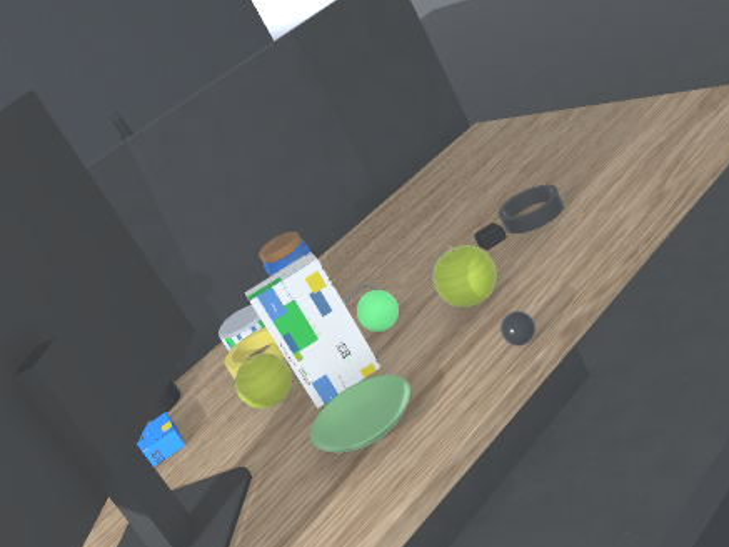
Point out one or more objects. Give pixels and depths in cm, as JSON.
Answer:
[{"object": "box", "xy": [312, 329], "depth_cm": 109.7}, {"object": "ball", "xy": [377, 311], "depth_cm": 118.7}]

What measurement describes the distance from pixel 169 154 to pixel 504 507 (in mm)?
991

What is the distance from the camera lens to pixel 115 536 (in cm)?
110.2

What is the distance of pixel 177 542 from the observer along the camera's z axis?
977 millimetres

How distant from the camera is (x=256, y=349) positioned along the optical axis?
1368 mm

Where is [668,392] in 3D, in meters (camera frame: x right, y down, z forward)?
(0.645, 0.253, 1.902)

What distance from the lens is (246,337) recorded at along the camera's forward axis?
1368 millimetres

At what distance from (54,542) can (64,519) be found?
28 millimetres

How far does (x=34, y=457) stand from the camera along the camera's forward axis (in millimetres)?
867

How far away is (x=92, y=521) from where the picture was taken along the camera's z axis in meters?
0.908

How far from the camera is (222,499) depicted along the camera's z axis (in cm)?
103.5

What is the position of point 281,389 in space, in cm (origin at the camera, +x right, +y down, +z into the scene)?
(-10.8, 15.0, 116.3)

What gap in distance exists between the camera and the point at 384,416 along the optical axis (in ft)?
3.383

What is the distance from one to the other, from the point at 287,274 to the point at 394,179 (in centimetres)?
67.9
